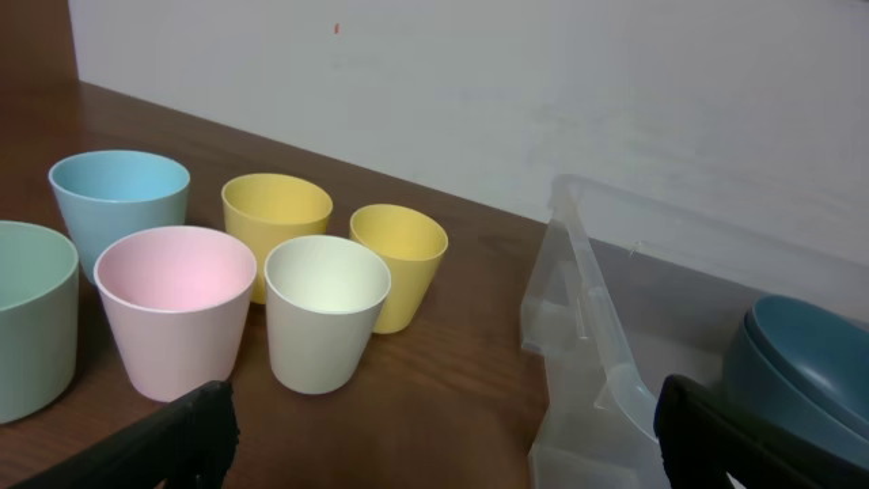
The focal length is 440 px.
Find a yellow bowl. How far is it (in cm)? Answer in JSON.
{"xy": [402, 235], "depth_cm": 36.6}
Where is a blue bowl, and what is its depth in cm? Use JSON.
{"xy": [758, 389], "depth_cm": 32.6}
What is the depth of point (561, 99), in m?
0.552
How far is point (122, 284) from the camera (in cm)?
24.3
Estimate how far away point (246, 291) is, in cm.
23.9
